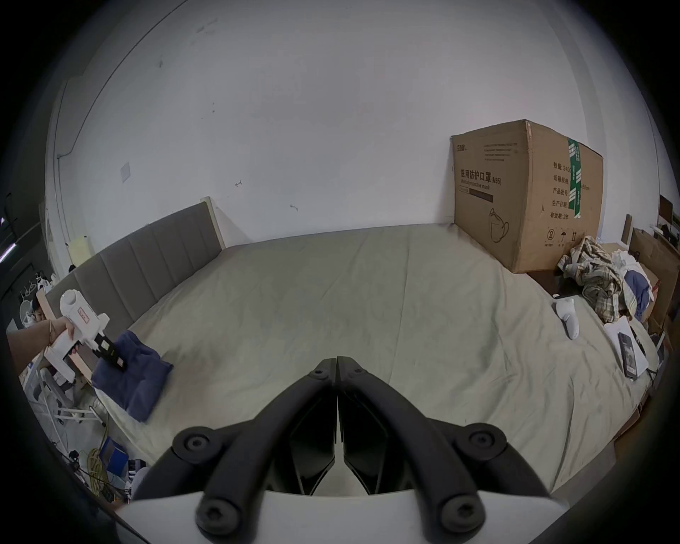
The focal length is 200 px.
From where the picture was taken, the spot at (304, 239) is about 1.080 meters away.
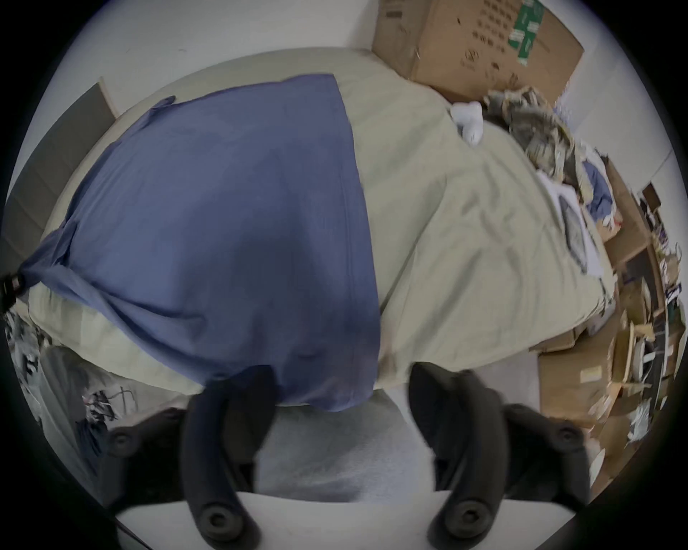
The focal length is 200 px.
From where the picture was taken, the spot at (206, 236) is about 0.184 meters away.
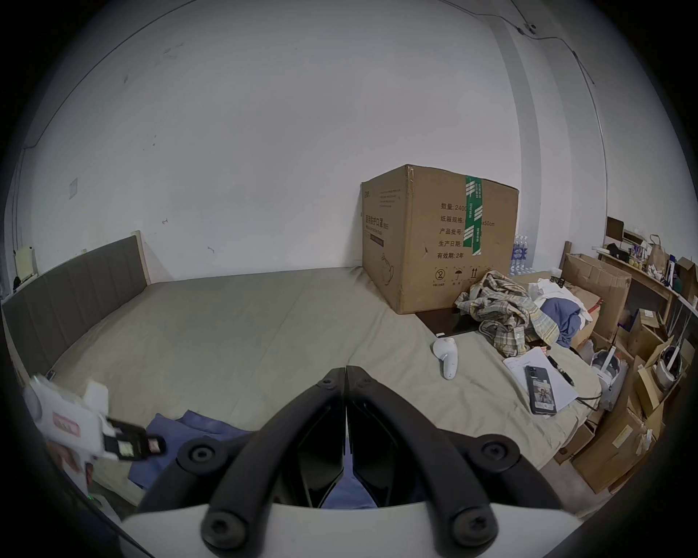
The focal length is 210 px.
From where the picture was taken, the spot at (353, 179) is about 1.073 meters away.
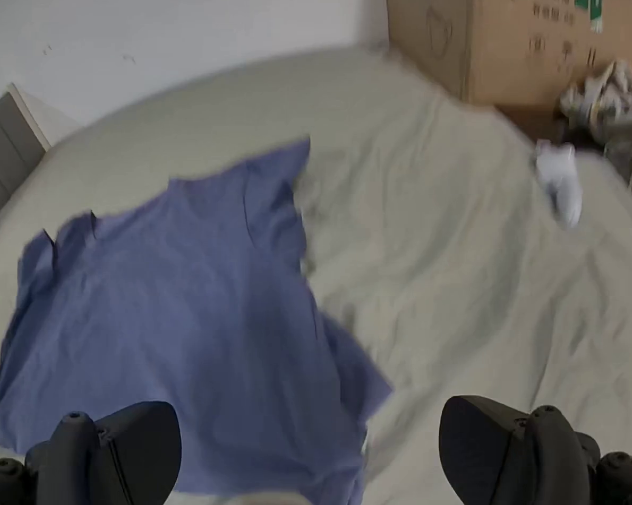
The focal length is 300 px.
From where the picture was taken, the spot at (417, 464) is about 0.188 meters away.
